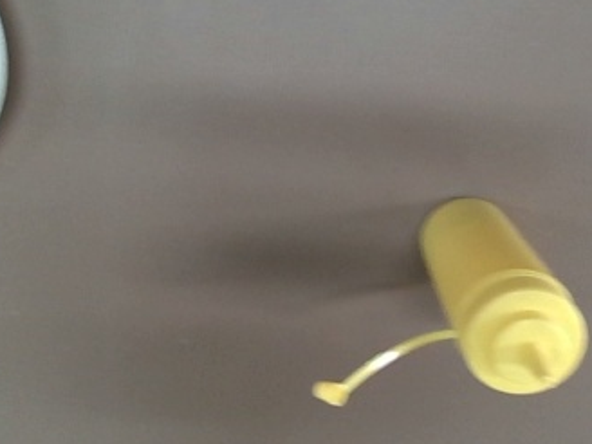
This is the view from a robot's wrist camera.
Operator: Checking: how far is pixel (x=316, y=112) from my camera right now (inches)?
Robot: Roughly 19.0 in
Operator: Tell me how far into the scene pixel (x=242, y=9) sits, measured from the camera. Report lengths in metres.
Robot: Roughly 0.463 m
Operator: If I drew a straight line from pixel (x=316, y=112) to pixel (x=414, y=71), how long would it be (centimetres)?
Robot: Roughly 7.2 cm
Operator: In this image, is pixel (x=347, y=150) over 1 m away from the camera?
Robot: No
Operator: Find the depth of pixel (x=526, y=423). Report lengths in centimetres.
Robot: Roughly 55.6 cm
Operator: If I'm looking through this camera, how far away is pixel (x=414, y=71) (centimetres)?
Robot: Roughly 47.2 cm
